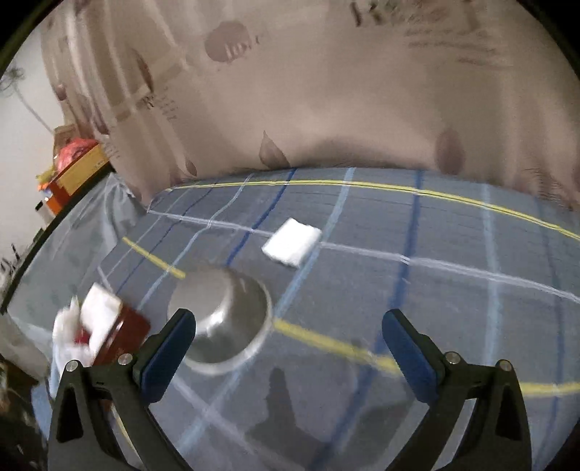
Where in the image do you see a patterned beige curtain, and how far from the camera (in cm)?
[326, 90], 25.2 cm

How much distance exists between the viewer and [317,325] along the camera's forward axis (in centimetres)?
19.1

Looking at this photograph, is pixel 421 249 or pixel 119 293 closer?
pixel 421 249

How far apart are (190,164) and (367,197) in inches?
18.05

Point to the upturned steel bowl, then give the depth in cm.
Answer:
(221,319), 18.2 cm

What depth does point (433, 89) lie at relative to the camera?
0.179m

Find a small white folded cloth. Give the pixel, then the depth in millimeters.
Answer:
[291,241], 258 millimeters

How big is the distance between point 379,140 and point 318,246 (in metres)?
0.177

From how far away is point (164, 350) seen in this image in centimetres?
7.2

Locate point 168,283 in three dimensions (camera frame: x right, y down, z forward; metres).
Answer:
(-0.179, 0.056, 0.296)

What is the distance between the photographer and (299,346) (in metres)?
0.182

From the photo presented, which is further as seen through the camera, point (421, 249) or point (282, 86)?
point (282, 86)

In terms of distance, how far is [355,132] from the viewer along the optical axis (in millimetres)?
280

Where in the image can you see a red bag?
[75,148]

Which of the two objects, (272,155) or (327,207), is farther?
(272,155)

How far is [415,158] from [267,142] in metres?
0.239

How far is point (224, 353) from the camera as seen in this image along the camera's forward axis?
18.3 centimetres

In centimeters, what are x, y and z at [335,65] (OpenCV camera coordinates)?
(6.1, -23.7, 21.8)

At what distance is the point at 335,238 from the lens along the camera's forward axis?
0.259 metres

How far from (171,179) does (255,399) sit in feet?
2.220

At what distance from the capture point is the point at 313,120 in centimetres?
29.1
